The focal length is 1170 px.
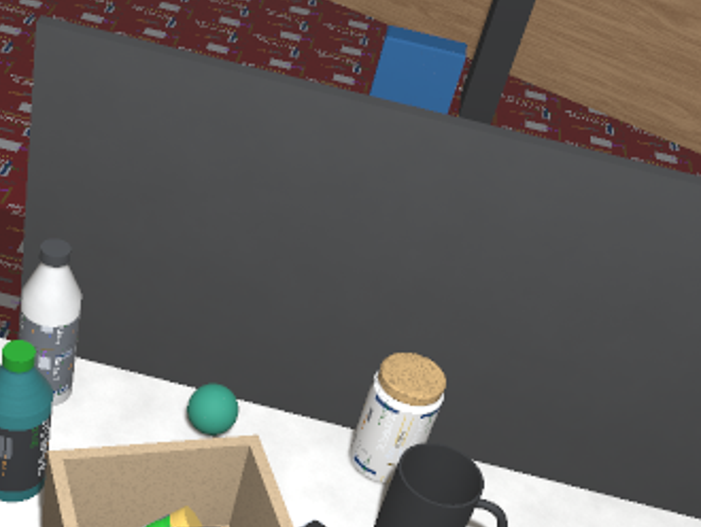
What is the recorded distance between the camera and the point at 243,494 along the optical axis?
109.8 centimetres

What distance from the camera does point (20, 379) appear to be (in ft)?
3.383

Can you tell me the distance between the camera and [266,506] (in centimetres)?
103.7

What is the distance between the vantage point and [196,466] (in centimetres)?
107.0

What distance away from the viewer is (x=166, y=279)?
153.2 centimetres

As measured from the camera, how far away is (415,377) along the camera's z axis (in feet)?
3.915
